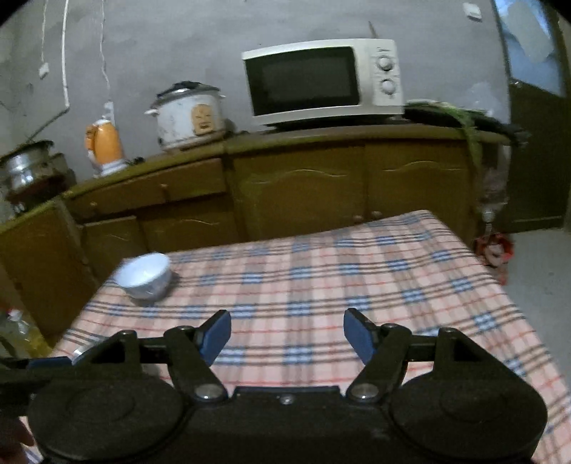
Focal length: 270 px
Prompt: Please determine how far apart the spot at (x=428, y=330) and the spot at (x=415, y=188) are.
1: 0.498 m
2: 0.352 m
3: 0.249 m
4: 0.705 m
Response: 1: 0.498 m

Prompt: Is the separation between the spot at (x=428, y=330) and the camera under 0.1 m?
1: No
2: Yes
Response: 1: No

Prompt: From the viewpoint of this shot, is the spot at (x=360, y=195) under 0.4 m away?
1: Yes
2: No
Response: 2: No

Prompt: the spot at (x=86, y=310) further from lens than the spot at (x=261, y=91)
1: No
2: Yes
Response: 1: No

